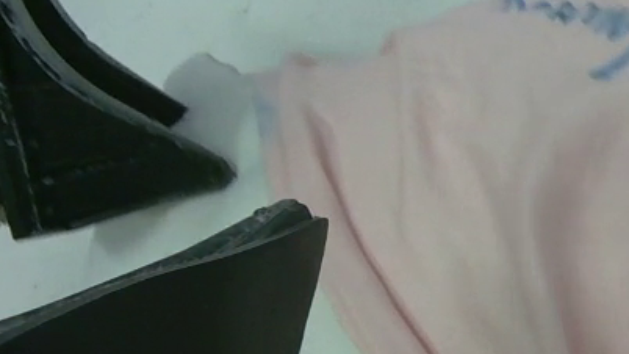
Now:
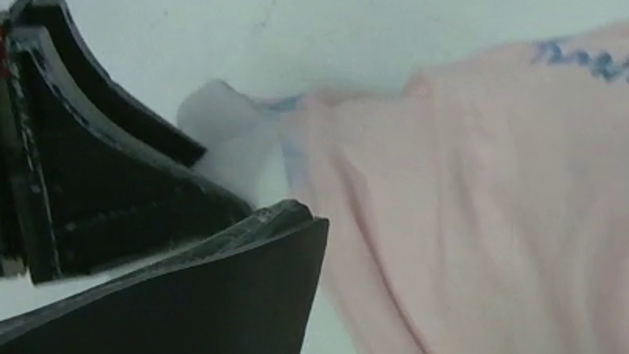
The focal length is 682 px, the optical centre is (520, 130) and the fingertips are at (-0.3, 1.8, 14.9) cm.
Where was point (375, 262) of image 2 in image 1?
[340, 204]
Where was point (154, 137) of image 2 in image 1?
[128, 100]
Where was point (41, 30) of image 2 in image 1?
out of view
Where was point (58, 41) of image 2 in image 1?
out of view
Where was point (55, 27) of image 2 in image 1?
out of view
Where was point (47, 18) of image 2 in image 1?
out of view
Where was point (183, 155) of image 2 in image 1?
[160, 114]
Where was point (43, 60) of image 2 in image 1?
[10, 13]
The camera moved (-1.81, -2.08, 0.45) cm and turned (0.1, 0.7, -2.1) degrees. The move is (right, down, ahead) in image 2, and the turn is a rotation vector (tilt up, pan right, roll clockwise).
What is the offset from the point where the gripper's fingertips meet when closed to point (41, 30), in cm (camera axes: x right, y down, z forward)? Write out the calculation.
Same point in image 1: out of view, so can't triangulate
Depth by eye ≈ 25.4 cm
Right of the camera ≈ -18.1 cm
Down from the camera ≈ -3.8 cm
Offset = (right, down, depth) - fingertips = (-18.1, -3.8, 25.4) - (-0.3, 1.8, 14.9) = (-17.8, -5.6, 10.5) cm
Is that point where the fingertips would close? no
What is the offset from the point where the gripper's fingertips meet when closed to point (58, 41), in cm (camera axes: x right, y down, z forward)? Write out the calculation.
Same point in image 1: out of view, so can't triangulate
Depth by eye ≈ 29.2 cm
Right of the camera ≈ -20.1 cm
Down from the camera ≈ -3.9 cm
Offset = (right, down, depth) - fingertips = (-20.1, -3.9, 29.2) - (-0.3, 1.8, 14.9) = (-19.8, -5.7, 14.3) cm
Is that point where the fingertips would close? no
